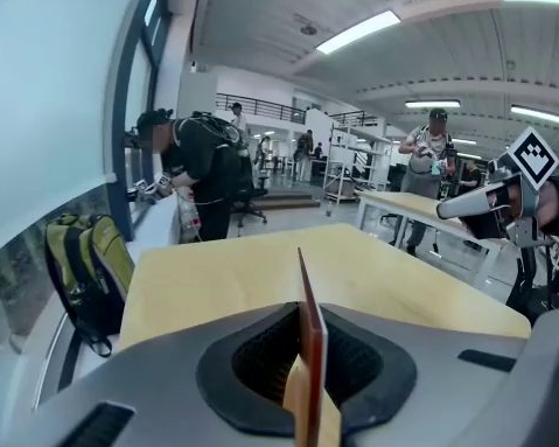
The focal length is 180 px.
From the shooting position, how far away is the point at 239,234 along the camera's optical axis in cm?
218.9

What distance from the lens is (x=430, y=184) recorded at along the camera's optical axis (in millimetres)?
1534

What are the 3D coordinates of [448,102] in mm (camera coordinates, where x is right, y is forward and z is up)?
(3042, 1963, 2241)

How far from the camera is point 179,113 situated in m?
1.639

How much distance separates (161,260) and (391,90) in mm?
4679

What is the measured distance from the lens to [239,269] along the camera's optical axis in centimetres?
33.1

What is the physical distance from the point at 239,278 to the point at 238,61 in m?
3.799

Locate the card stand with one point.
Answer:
(311,353)

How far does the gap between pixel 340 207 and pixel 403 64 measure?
3.055m

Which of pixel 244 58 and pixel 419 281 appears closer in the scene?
pixel 419 281

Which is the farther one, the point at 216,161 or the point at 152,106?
the point at 152,106

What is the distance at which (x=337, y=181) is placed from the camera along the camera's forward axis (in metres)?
4.071

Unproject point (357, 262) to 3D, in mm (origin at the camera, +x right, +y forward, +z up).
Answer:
(180, 381, -91)

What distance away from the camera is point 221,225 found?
141.8 centimetres

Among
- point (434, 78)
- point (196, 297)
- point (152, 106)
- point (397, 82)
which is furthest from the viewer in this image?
point (397, 82)

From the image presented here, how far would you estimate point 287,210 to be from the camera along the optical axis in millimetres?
3255

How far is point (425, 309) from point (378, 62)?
372.9cm

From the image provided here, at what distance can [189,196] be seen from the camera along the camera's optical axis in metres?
1.800
